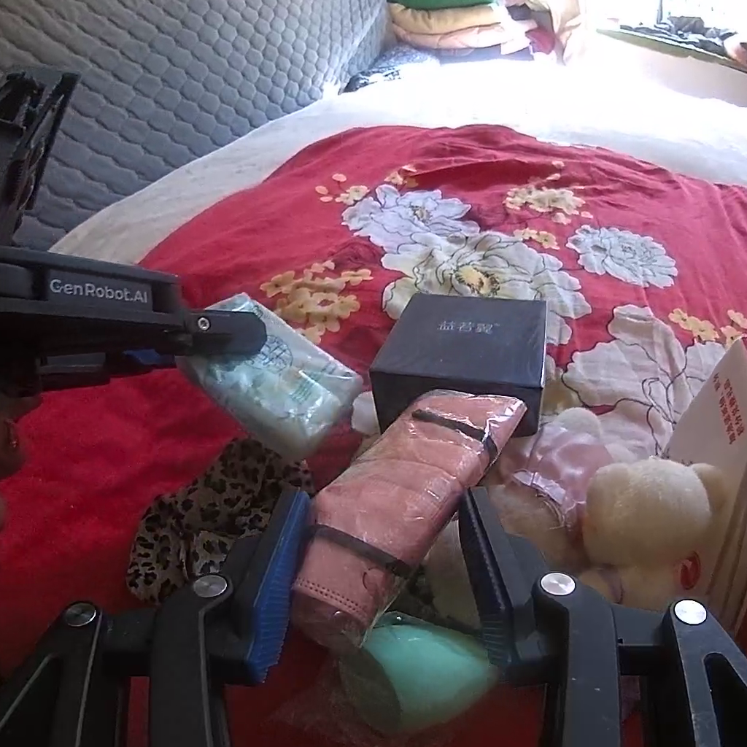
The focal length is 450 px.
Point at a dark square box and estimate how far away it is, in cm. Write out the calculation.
Pixel: (463, 358)
Endpoints: (374, 361), (544, 367)
Size in the image = sqrt((544 - 374)^2 + (367 - 361)^2) = 170 px
Real size: about 7.1 cm
Depth = focal length * real size / size in the image = 450 * 7.1 / 170 = 18.8 cm
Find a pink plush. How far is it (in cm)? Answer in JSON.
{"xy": [558, 460], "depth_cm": 16.1}
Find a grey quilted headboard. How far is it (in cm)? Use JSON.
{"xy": [142, 66], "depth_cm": 54.3}
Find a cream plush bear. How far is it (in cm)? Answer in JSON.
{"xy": [645, 511], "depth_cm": 12.2}
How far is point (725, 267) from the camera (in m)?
0.330
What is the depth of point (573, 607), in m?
0.067
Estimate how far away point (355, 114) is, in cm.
75.7
